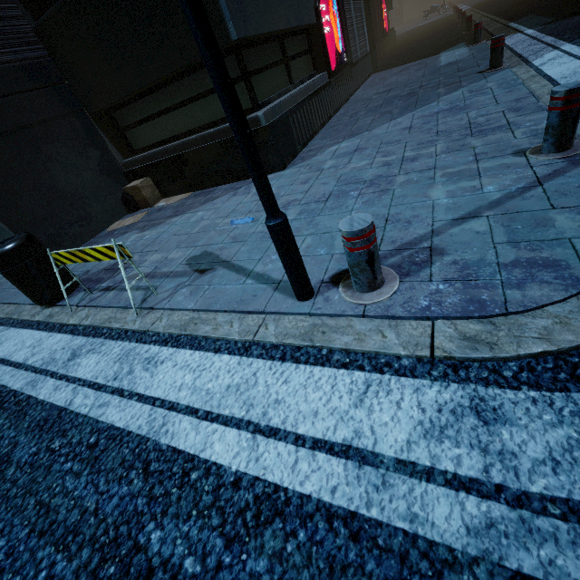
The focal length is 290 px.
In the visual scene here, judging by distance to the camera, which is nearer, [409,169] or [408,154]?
[409,169]

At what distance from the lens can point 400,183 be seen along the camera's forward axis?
344cm

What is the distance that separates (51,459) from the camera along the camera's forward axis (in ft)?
6.64

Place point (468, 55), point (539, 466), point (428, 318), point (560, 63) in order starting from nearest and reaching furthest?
1. point (539, 466)
2. point (428, 318)
3. point (560, 63)
4. point (468, 55)

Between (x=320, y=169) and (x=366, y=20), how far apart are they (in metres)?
11.2

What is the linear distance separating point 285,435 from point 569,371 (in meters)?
1.47

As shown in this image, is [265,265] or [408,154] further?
[408,154]

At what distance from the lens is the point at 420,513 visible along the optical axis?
3.87 ft

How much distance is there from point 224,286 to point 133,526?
1.92m

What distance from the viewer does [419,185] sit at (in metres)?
3.25

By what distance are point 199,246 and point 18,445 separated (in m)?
2.65

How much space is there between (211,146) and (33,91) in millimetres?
3377

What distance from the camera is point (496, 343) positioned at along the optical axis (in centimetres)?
159

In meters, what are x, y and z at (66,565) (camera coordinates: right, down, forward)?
(-1.13, 1.39, 1.46)

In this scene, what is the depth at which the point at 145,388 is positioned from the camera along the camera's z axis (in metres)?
2.26

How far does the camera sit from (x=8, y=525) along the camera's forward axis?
1742 mm

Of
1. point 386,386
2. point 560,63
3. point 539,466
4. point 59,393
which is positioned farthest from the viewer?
point 560,63

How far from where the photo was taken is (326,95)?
7.52 meters

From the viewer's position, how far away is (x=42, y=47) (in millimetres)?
5516

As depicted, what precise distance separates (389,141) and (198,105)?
3788mm

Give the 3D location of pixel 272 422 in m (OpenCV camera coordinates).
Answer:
(-0.10, 0.78, 1.69)

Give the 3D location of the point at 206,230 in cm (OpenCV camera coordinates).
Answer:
(-126, -89, 436)

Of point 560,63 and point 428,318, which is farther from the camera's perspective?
point 560,63
